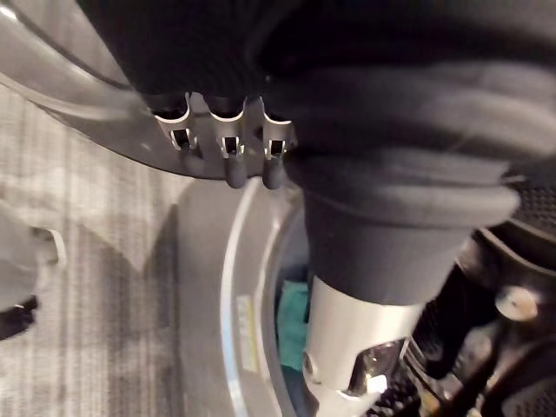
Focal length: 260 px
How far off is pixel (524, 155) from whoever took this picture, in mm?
61 mm.
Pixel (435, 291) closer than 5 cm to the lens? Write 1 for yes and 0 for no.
0
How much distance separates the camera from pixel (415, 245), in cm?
7.8 cm.
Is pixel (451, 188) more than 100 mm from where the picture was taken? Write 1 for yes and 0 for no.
0
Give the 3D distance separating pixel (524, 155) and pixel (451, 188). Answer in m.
0.016 m.
